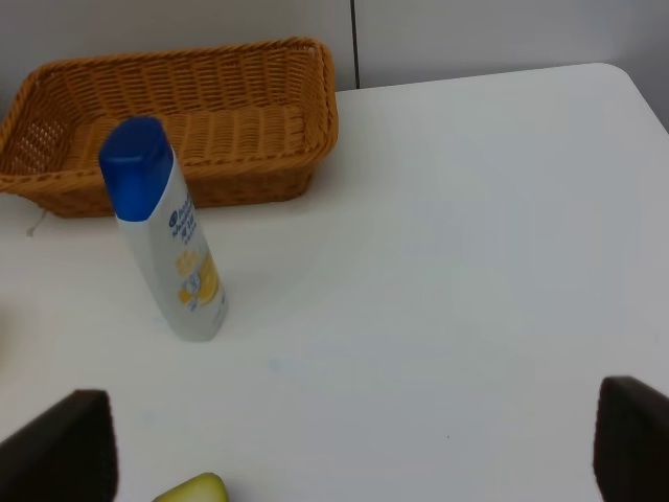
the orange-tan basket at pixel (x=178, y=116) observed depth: 687 mm
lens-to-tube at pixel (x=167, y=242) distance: 392 mm
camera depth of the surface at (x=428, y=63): 712 mm
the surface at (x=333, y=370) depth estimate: 450 mm
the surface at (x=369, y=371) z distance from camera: 446 mm
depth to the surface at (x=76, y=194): 539 mm
